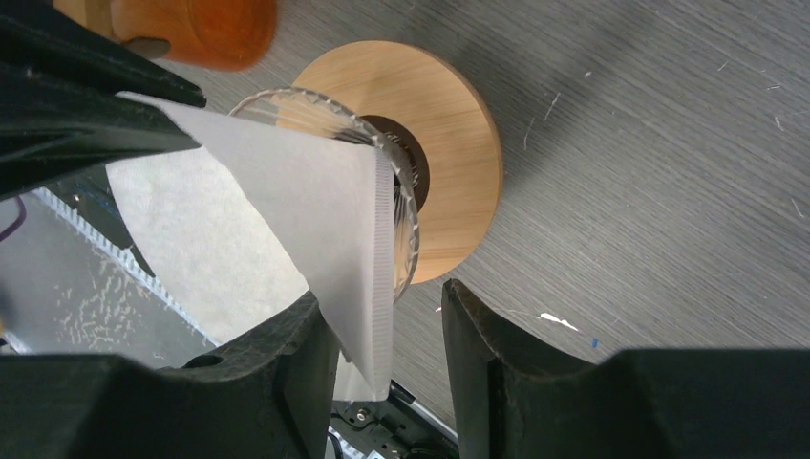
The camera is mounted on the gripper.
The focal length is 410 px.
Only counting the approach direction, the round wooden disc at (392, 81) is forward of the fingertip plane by 3.4 in.
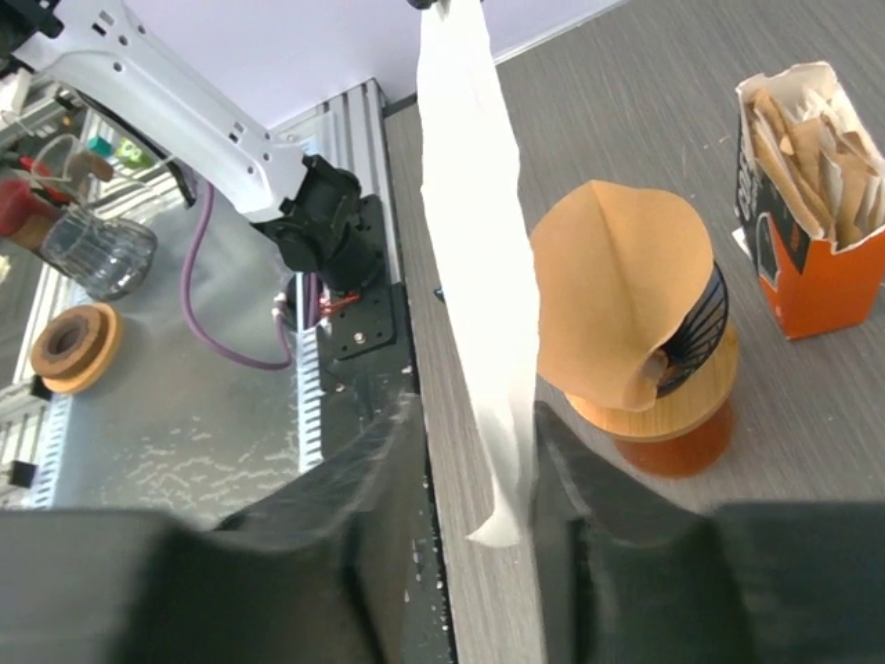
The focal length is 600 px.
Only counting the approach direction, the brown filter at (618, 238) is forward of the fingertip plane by 6.2 in.
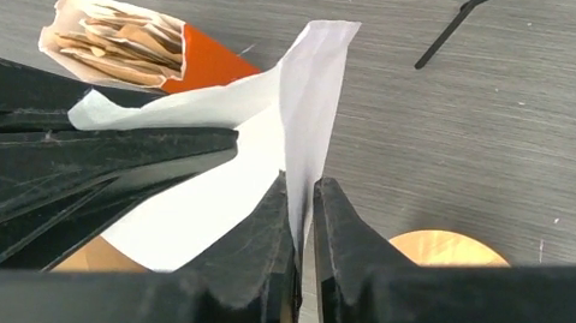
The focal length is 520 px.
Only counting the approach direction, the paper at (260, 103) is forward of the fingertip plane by 0.8 in.
